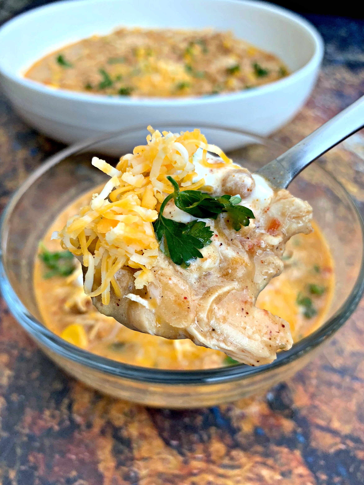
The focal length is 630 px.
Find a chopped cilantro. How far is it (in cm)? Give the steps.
Pixel: (57, 262)
Endpoints: (38, 254), (74, 269)
Span in pixels = sqrt((74 - 38)**2 + (269 - 254)**2) = 39 px
Actual span ~ 1.6 cm
Distance from the camera = focal length * actual span / span in pixels = 630 * 1.6 / 39 = 25.8 cm
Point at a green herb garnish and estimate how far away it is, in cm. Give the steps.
Pixel: (194, 231)
Endpoints: (159, 242), (240, 198)
Span in pixels = sqrt((240 - 159)**2 + (242 - 198)**2) = 92 px
Actual span ~ 2.6 cm
Distance from the camera = focal length * actual span / span in pixels = 630 * 2.6 / 92 = 17.8 cm
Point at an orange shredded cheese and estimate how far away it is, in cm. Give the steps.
Pixel: (132, 209)
Endpoints: (84, 288), (194, 129)
Span in pixels = sqrt((194 - 84)**2 + (288 - 129)**2) = 193 px
Actual span ~ 5.3 cm
Distance from the camera = focal length * actual span / span in pixels = 630 * 5.3 / 193 = 17.3 cm
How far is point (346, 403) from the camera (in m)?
0.221
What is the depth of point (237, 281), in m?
0.182
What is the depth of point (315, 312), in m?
0.237
